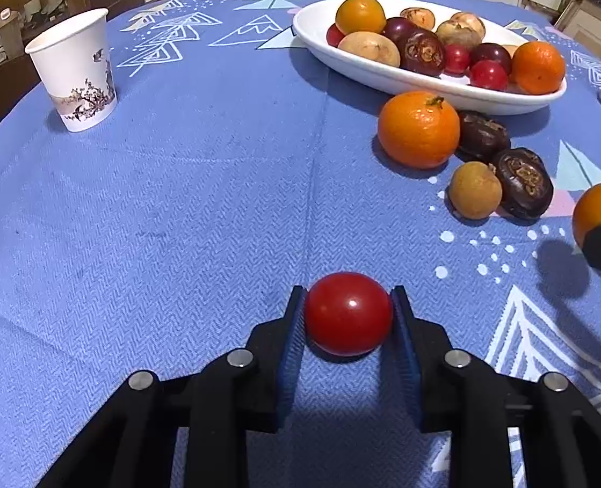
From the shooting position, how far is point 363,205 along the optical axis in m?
0.161

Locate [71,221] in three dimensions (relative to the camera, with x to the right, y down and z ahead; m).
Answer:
(-0.136, -0.009, 0.160)

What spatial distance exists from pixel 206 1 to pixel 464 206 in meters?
0.487

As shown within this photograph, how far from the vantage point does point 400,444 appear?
0.099 metres

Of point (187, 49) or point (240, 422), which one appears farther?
point (187, 49)

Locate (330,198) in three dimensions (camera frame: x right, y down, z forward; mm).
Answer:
(15, -23, 164)

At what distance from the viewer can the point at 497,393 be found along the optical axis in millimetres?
60

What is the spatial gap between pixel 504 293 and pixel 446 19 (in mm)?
343

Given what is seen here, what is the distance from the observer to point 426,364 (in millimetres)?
77

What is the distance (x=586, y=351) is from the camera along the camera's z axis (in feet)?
0.350

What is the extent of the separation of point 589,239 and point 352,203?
0.372ft

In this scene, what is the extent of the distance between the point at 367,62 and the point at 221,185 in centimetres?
11.4

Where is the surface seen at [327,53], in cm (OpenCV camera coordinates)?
(1.5, -12.7, 19.4)

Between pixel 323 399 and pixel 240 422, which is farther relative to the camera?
pixel 323 399

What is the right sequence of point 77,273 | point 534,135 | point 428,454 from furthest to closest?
point 534,135
point 77,273
point 428,454

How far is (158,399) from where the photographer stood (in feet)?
0.230

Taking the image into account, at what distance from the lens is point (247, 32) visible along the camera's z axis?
0.305m

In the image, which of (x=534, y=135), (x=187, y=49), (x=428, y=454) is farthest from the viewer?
(x=187, y=49)

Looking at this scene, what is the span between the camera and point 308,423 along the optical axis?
0.347 feet

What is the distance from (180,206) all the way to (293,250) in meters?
0.066

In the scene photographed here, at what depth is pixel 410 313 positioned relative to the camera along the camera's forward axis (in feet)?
0.327

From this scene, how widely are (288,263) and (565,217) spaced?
0.166 m

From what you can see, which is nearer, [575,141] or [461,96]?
[461,96]
